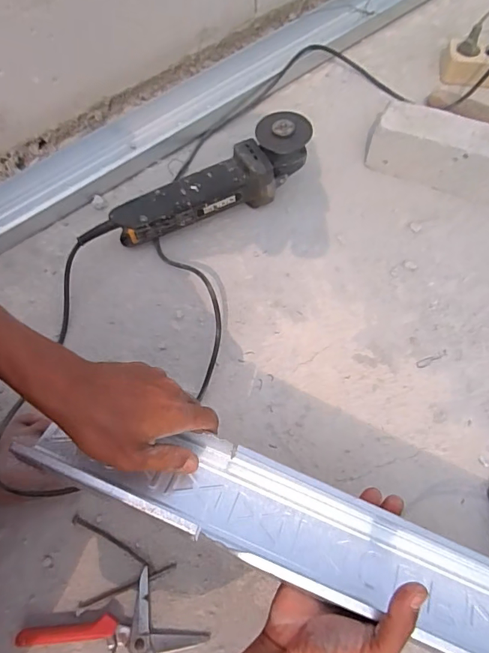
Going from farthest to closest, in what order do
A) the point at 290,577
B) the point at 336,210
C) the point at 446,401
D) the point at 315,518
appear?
1. the point at 336,210
2. the point at 446,401
3. the point at 315,518
4. the point at 290,577

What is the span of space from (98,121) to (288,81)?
32.3cm

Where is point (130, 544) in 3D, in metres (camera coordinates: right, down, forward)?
(-0.116, 0.223, 0.436)

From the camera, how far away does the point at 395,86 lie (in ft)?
2.528

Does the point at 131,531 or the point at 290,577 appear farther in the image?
the point at 131,531

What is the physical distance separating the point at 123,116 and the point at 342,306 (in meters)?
0.462

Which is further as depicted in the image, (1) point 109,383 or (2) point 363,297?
(2) point 363,297

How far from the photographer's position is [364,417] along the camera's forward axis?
1.615 feet

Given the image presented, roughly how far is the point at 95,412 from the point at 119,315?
0.274m

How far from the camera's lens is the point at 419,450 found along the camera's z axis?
18.64 inches

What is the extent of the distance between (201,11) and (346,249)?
45.4cm

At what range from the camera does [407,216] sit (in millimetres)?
629

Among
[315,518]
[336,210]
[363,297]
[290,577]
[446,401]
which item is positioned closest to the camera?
[290,577]

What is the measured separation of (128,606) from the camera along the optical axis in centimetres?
41.3

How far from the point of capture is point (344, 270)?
591 mm

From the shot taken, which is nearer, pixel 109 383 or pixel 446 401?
pixel 109 383

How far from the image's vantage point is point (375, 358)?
52.7 centimetres

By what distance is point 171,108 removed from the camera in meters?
0.718

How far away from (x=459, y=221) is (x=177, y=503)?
53.2cm

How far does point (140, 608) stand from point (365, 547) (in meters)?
0.222

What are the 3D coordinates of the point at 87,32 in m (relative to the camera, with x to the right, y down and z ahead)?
(-0.213, -0.396, 0.622)

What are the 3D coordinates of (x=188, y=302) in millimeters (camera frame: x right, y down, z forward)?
(-71, -30, 567)

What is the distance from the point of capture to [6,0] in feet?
1.784
